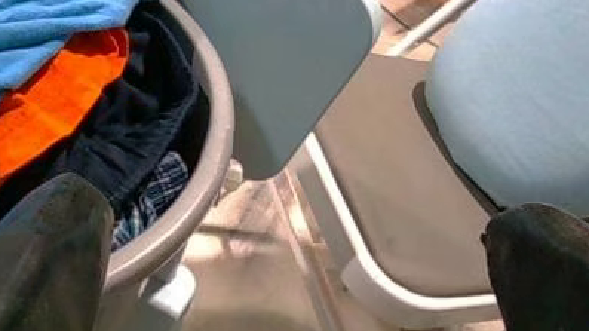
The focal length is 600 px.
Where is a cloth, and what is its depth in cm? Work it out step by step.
Position in the image: (37, 113)
Edges: (28, 80), (71, 130)
Size in pixels = sqrt((71 - 28)^2 + (130 - 80)^2) = 66 px
True size ≈ 2.8 cm
Distance = focal length * true size / size in pixels = 600 * 2.8 / 66 = 25.5 cm
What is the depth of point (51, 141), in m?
0.261
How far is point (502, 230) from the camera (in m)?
0.101
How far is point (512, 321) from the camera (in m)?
0.096
